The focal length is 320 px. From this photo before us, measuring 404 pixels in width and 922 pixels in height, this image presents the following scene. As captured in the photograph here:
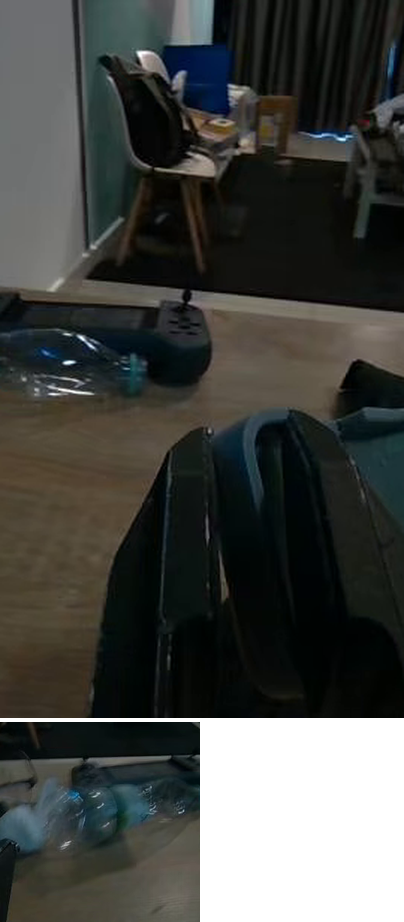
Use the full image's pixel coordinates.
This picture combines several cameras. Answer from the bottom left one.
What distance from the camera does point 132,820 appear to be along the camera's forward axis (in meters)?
0.308

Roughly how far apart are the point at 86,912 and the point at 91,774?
17.8cm

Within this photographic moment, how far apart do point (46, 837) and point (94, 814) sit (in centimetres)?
5.0

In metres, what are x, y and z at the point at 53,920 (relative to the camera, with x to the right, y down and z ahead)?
(-0.036, 0.076, 0.251)

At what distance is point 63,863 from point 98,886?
4.3 cm

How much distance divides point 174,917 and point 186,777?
0.194m

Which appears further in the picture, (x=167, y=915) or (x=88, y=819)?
(x=88, y=819)

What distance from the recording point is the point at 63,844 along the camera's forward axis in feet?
1.026

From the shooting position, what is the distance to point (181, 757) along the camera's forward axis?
17.56 inches

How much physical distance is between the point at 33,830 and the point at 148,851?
0.116 m

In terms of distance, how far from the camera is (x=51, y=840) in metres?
0.306

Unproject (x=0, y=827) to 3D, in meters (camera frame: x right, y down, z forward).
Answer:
(-0.090, 0.004, 0.284)

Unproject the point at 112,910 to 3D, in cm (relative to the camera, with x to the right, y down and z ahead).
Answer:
(1.0, 7.2, 26.2)

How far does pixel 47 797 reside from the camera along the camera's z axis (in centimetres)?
30.6

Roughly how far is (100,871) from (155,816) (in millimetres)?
106

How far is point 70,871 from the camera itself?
11.62 inches

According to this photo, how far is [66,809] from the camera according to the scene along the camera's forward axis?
0.304m

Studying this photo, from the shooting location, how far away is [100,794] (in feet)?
1.024

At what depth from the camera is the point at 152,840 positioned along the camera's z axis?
33.7 cm
